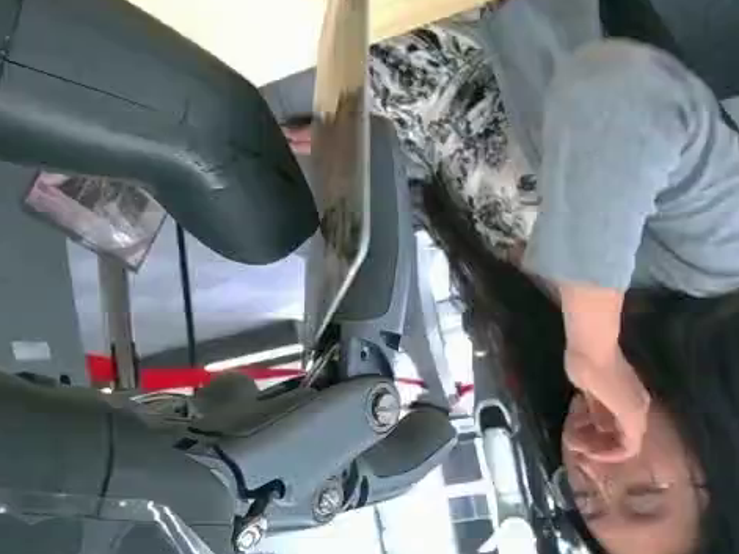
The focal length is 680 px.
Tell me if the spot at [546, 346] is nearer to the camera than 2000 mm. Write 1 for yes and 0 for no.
1
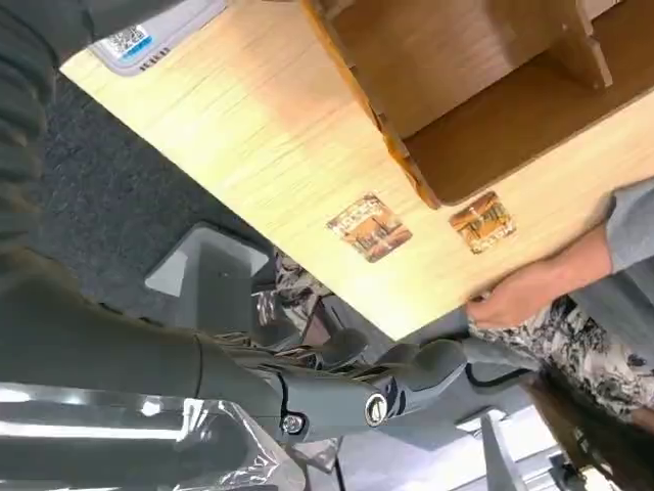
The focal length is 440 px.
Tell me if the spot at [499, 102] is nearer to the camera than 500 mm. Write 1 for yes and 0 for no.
1
